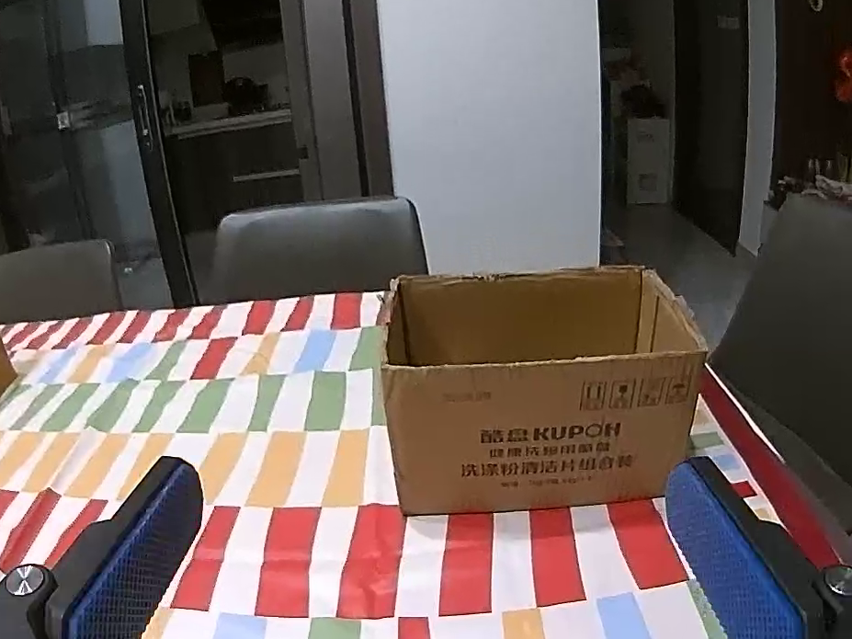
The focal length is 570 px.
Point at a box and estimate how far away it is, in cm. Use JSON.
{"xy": [529, 391], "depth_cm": 37.6}
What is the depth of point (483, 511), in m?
0.437
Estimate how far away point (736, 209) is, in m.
2.704
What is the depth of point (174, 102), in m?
3.582
